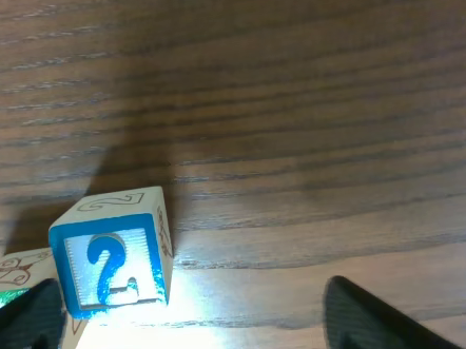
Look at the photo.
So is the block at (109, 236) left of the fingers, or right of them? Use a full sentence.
In this image, the block at (109, 236) sits on the gripper's left.

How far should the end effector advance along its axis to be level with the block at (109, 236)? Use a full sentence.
Along the tool axis, the block at (109, 236) sits beyond the tool tip by 6 mm.

